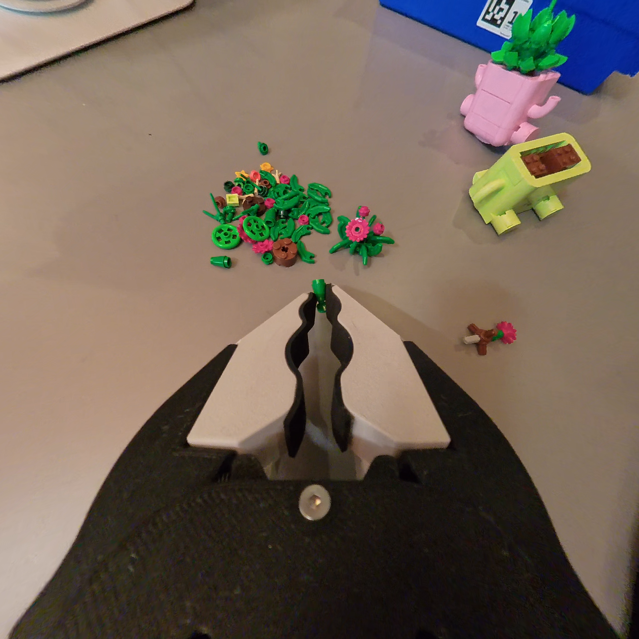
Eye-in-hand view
Work out how much farther point (370,156) lies from the camera than point (10,609) does. Roughly is fine.
Answer: 12 cm
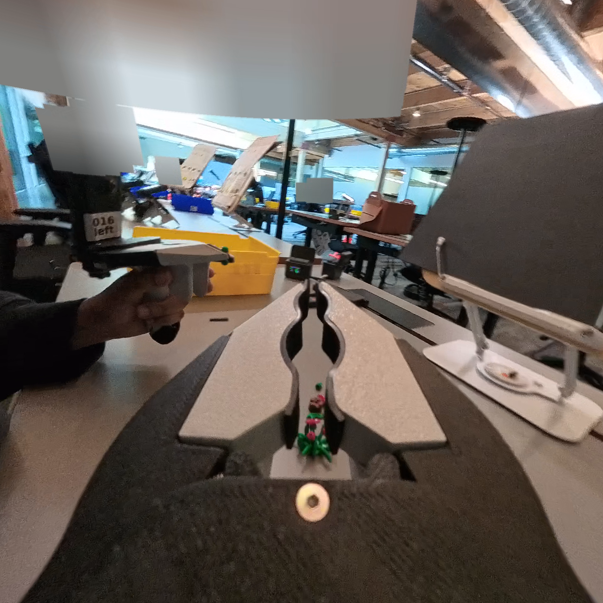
Work out how much farther point (264,208) lies from the camera than point (561,350) does. Roughly is fine.
Answer: 205 cm
